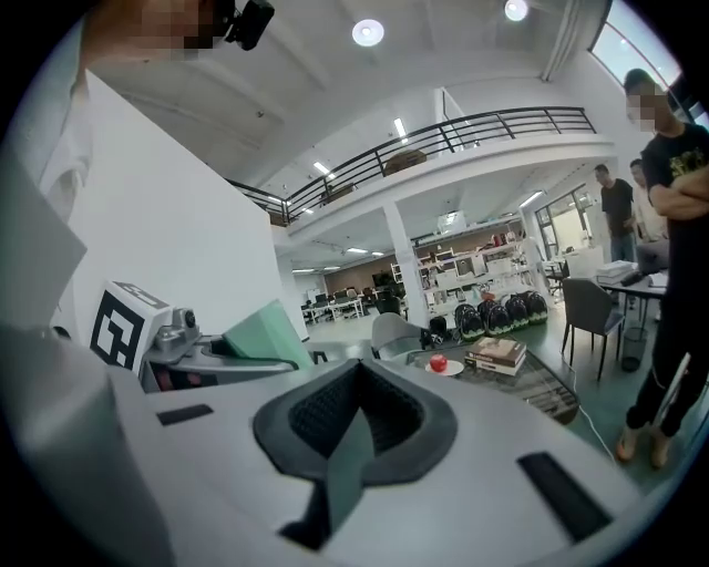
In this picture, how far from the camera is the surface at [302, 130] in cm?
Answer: Roughly 319 cm.
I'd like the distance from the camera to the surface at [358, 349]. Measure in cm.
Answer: Roughly 350 cm.
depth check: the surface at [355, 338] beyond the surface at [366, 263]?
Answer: No.
